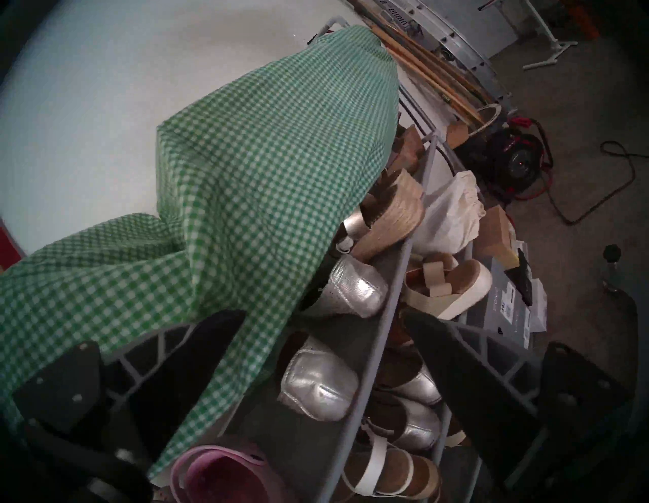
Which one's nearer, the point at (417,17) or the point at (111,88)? the point at (111,88)
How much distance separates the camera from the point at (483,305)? 42.7 cm
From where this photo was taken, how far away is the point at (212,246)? 11.9 cm
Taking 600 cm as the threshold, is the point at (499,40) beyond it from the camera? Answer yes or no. no
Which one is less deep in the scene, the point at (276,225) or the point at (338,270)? the point at (276,225)
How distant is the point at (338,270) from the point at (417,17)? 208.9 cm
